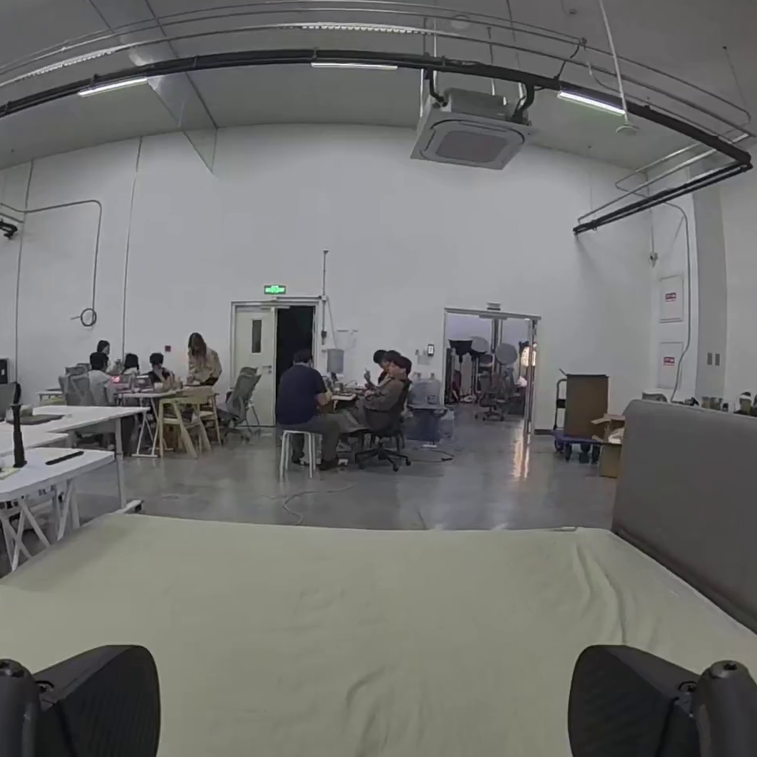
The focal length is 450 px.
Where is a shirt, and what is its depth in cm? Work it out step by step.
Pixel: (303, 382)
Edges: (297, 423), (304, 364)
Apparent size = sqrt((304 - 297)^2 + (423 - 364)^2) = 59 px
Physical size ≈ 56.5 cm
Depth = focal length * physical size / apparent size = 450 * 56.5 / 59 = 430.9 cm
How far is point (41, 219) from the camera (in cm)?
647.5
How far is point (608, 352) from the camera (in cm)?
722.1
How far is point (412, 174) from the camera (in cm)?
666.0
